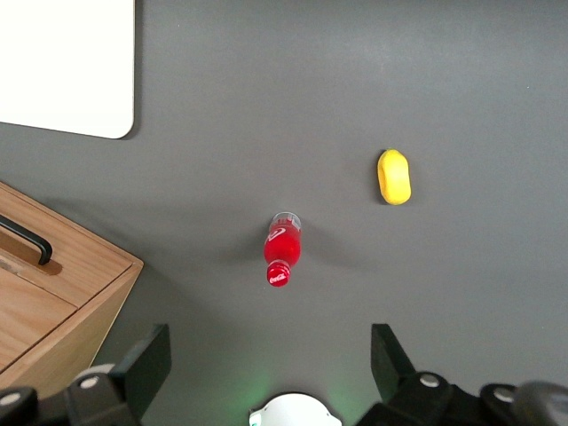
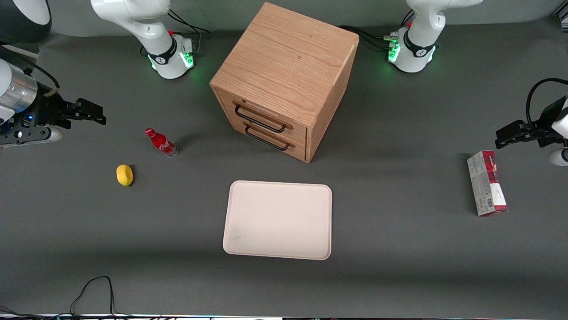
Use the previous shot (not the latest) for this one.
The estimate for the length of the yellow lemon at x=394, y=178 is 88 millimetres.
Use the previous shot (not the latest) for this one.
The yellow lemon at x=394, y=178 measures 48 millimetres across.
